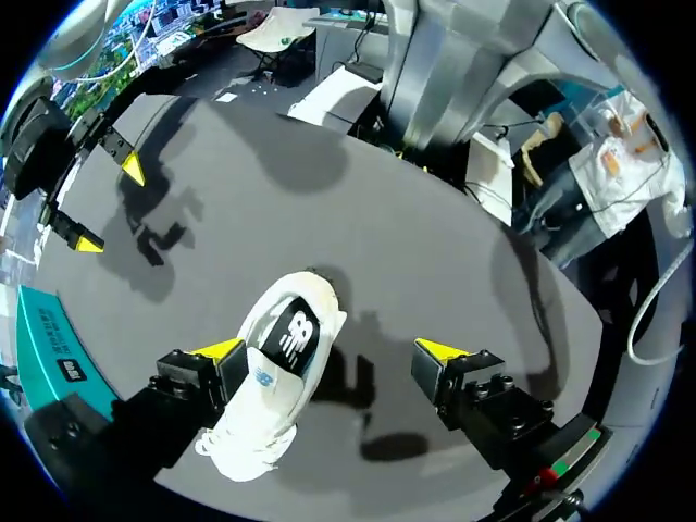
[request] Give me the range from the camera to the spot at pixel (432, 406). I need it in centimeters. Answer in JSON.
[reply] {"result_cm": 25.8}
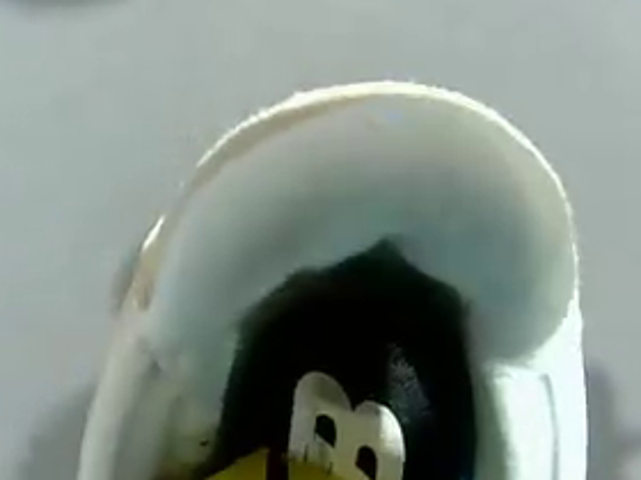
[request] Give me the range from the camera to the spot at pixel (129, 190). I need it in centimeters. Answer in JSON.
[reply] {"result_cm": 15.4}
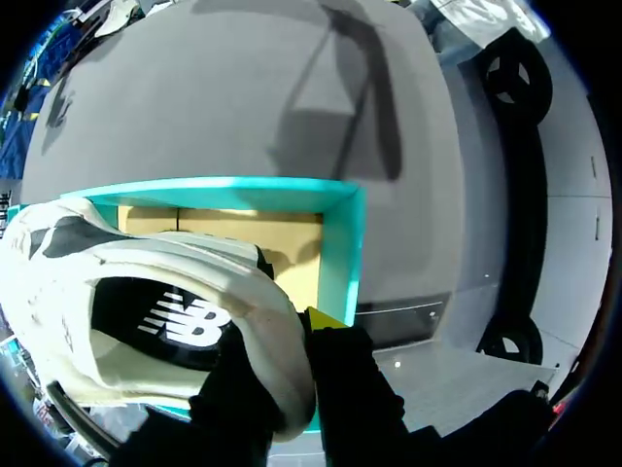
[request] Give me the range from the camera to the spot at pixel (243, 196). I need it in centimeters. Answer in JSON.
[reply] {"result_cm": 17.5}
